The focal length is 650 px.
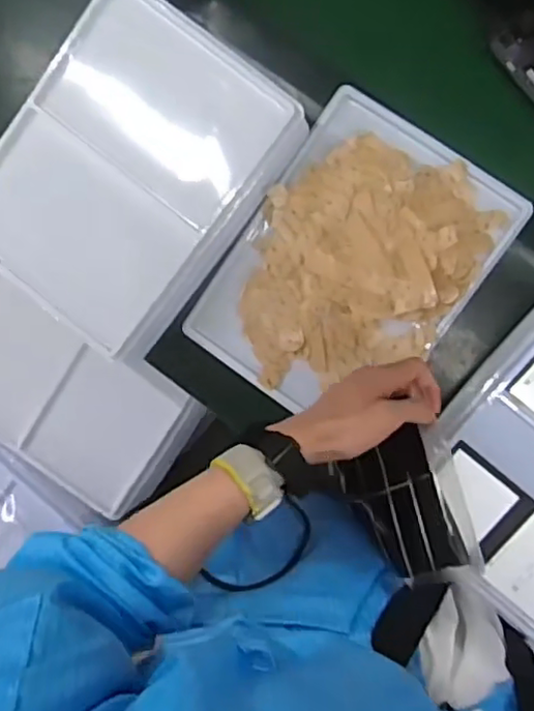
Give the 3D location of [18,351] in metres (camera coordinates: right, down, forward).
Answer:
(-0.334, -0.006, 0.868)

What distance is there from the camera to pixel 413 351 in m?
0.71

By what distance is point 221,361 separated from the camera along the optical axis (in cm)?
74.4

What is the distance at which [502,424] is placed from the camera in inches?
25.00

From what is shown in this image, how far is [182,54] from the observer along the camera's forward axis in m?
0.70

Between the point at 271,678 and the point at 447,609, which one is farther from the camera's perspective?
the point at 447,609

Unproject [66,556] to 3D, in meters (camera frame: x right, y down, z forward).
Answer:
(-0.128, 0.128, 0.414)

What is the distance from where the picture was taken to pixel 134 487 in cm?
86.8

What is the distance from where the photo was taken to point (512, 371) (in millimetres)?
640

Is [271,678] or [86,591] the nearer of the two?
[271,678]

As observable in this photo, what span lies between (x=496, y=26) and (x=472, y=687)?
2.044 ft

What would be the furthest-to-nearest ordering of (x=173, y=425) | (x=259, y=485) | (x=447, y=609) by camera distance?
(x=173, y=425) → (x=447, y=609) → (x=259, y=485)

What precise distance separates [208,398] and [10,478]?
0.34 m

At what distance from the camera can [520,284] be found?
2.299ft

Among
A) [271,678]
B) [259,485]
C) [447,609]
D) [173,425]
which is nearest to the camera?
[271,678]

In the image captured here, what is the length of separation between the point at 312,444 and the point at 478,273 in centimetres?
31.8

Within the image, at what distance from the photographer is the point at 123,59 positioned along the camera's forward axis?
0.70 metres

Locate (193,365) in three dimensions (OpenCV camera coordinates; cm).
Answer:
(-8.6, 1.2, 75.6)

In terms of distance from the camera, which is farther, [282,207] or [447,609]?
[282,207]

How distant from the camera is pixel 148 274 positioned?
0.72 m

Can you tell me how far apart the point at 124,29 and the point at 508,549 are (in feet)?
2.17

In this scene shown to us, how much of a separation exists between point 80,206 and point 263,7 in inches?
12.21

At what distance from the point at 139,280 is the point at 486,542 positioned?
0.45 meters
